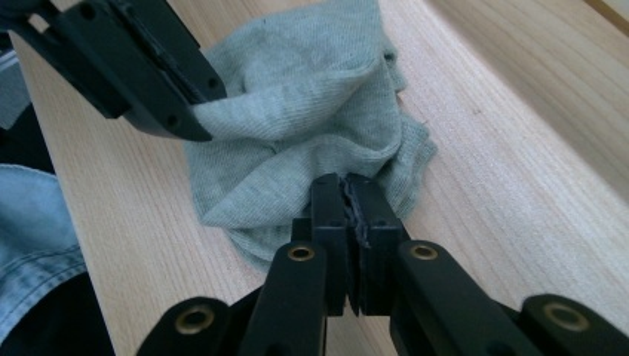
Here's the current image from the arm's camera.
**Could you estimate how far the point at (x=113, y=82) is from the camera, in m? Roughly is fine.**
0.08 m.

**From the point at (x=576, y=27), how far is the point at (x=36, y=248), in m? Roughly is fine.**
0.29 m.

**Tell me which of the point at (x=36, y=248) and the point at (x=493, y=143) sits nearer to the lens.**
The point at (x=493, y=143).

**Estimate, in the real 3D scene, the distance from the point at (x=63, y=92) to the point at (x=168, y=235). Answer in m. Roughly is fine.**
0.09 m.

**camera to the point at (x=576, y=27) longer than camera to the point at (x=63, y=92)?**
No.

**please estimate depth for the point at (x=608, y=177)
Answer in m. Roughly is fine.**
0.11 m.

**What depth would a depth sensor at the camera report for the point at (x=168, y=235), in m? Roughly is fine.**
0.13 m.

